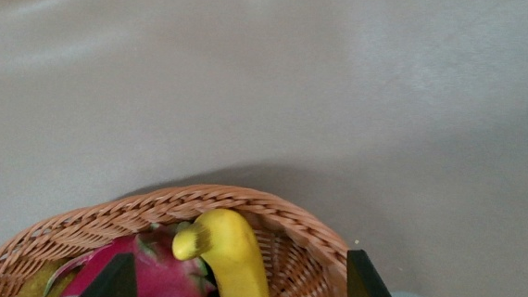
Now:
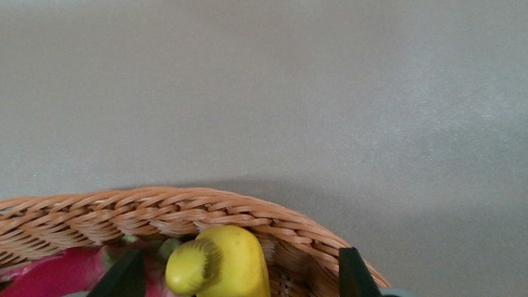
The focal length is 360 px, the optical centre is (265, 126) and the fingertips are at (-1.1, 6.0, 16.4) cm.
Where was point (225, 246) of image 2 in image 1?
[212, 225]
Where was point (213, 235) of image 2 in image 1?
[203, 218]
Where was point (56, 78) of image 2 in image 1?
[78, 112]
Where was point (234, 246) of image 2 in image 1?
[219, 223]
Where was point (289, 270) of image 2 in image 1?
[274, 230]
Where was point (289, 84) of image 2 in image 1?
[257, 87]
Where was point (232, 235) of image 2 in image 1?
[217, 216]
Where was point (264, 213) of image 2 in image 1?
[242, 196]
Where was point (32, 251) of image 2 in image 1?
[92, 243]
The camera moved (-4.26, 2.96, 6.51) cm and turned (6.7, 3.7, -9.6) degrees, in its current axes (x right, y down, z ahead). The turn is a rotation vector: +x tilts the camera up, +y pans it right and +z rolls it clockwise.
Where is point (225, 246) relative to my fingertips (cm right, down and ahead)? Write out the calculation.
Match in image 1: (212, 225)
Lens distortion: small
With the camera's turn undone = (212, 225) rotated by (-6.7, -3.7, 9.6) degrees = (165, 261)
Disparity in x = 165 - 225 = -60 px
Pixels from centre = 165 - 265 = -100 px
Depth = (focal length · move right - pixels from centre · move ahead) / disparity = (360 · (-4.26) - (-100) · 6.51) / (-60) = (-1533.6 - (-651)) / (-60) = -882.6 / (-60) = 14.7 cm
Right of the camera = (x - centre x) · depth / focal length = (225 - 265) · 14.7 / 360 = -1.6 cm
Down from the camera = (y - centre y) · depth / focal length = (246 - 126) · 14.7 / 360 = 4.9 cm
Offset = (right, down, depth) - fingertips = (-1.6, 4.9, 14.7) - (-1.1, 6.0, 16.4) = (-0.5, -1.1, -1.7) cm
Between the fingers? maybe
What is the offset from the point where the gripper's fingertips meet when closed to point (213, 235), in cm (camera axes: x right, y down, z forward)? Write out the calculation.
Match in image 1: (203, 218)
Lens distortion: small
With the camera's turn undone = (203, 218) rotated by (-6.7, -3.7, 9.6) degrees = (157, 252)
Disparity in x = 157 - 213 = -56 px
Pixels from centre = 157 - 265 = -108 px
Depth = (focal length · move right - pixels from centre · move ahead) / disparity = (360 · (-4.26) - (-108) · 6.51) / (-56) = (-1533.6 - (-703.08)) / (-56) = -830.52 / (-56) = 14.8 cm
Right of the camera = (x - centre x) · depth / focal length = (213 - 265) · 14.8 / 360 = -2.1 cm
Down from the camera = (y - centre y) · depth / focal length = (235 - 126) · 14.8 / 360 = 4.5 cm
Offset = (right, down, depth) - fingertips = (-2.1, 4.5, 14.8) - (-1.1, 6.0, 16.4) = (-1.0, -1.5, -1.6) cm
Between the fingers? maybe
